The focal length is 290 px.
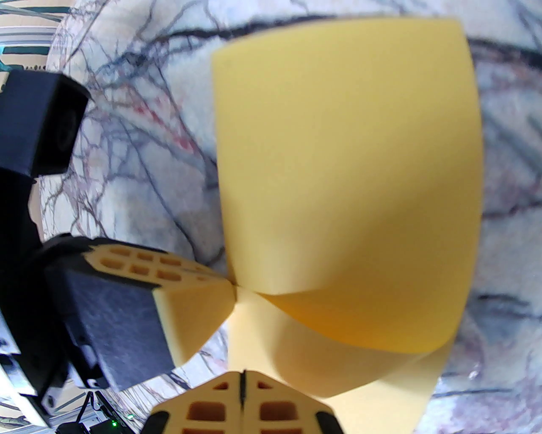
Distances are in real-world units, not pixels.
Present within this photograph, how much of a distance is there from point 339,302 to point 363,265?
0.053 feet

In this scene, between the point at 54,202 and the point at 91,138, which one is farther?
the point at 54,202

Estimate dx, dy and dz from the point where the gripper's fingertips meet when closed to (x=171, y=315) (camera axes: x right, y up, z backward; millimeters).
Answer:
(-28, 16, -2)

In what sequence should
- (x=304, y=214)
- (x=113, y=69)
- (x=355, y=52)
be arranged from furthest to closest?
1. (x=113, y=69)
2. (x=304, y=214)
3. (x=355, y=52)

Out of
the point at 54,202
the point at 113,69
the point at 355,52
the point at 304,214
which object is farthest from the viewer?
the point at 54,202

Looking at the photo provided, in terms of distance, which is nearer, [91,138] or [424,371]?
[424,371]

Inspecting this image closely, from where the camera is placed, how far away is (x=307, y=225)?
0.09 meters

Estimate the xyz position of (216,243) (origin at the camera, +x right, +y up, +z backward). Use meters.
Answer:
(-0.013, -0.011, -0.129)

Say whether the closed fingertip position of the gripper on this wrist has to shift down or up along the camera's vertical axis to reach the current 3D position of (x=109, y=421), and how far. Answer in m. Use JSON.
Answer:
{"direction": "down", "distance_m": 0.327}

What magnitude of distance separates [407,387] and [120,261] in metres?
0.12

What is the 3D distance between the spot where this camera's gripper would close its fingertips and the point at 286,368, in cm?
3.0

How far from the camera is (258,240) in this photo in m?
0.11

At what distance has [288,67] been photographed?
0.288ft

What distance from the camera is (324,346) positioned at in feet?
0.32

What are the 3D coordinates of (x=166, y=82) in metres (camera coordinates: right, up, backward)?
(-0.043, 0.074, -0.136)

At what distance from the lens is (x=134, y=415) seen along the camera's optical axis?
0.30 meters

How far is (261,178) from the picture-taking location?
0.341ft

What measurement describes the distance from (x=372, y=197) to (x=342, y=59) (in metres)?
0.04

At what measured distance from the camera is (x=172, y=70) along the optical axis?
132 millimetres

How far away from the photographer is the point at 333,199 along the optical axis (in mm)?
87

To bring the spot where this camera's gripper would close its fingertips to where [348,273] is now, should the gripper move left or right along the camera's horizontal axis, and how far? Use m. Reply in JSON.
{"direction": "right", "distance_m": 0.031}

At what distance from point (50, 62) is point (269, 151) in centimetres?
52.5

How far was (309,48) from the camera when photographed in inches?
3.19

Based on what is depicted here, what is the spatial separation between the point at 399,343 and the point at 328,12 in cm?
11.7

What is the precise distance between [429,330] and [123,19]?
26.8 cm

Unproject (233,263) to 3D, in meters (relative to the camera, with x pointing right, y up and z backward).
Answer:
(-0.005, -0.019, -0.122)

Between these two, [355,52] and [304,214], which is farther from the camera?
[304,214]
